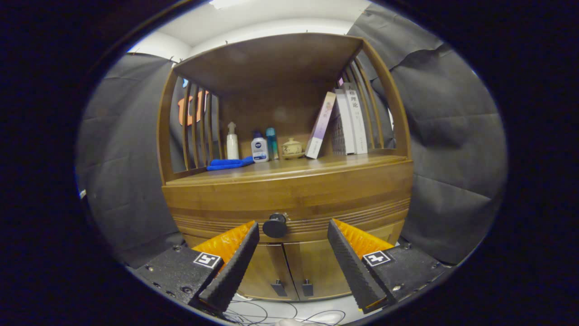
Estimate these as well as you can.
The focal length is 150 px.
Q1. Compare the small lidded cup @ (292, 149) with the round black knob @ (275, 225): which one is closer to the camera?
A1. the round black knob

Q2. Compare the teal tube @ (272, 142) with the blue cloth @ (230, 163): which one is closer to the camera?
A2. the blue cloth

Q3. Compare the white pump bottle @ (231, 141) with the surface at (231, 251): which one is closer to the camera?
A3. the surface at (231, 251)

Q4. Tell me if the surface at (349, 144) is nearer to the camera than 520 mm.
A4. yes

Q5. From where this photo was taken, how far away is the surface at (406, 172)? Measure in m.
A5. 0.220 m

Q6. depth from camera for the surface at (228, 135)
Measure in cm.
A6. 53.1 cm

